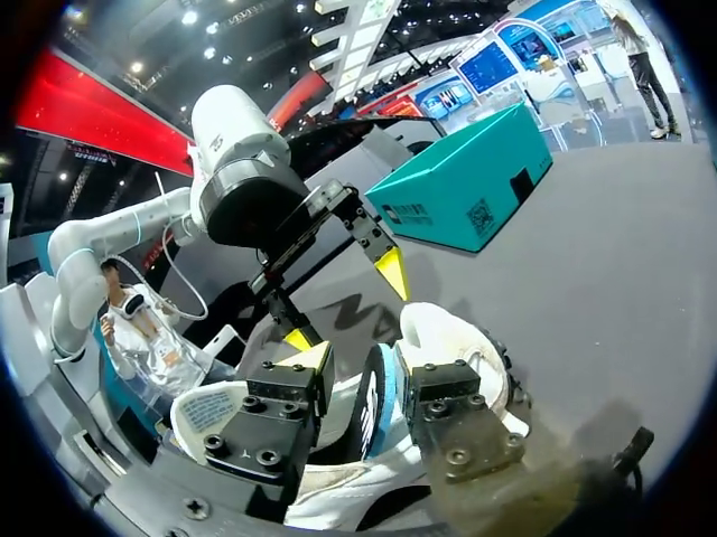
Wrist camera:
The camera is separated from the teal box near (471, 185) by 302 mm.
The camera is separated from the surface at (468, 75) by 4727 mm.
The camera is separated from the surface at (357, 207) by 184 mm.
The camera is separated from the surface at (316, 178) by 2367 mm.
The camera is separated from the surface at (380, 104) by 5924 mm.
